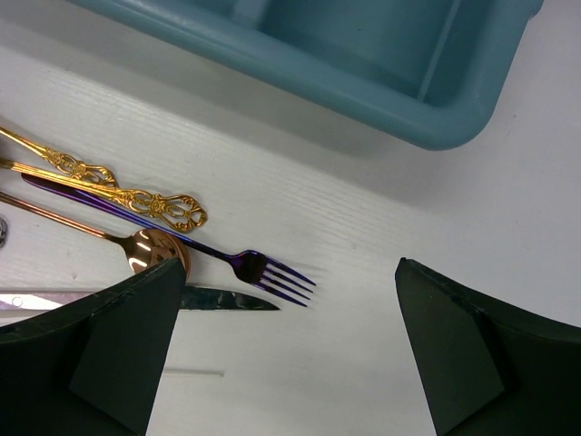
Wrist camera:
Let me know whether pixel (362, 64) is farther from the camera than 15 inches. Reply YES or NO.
NO
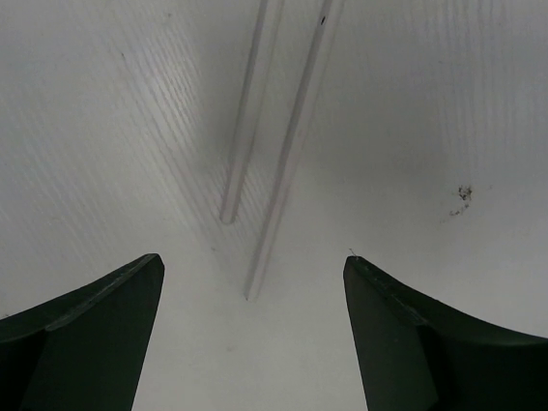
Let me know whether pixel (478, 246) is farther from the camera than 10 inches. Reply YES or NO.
NO
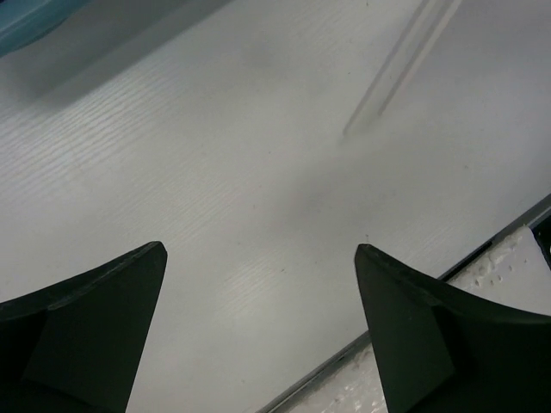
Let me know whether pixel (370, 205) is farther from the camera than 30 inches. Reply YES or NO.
NO
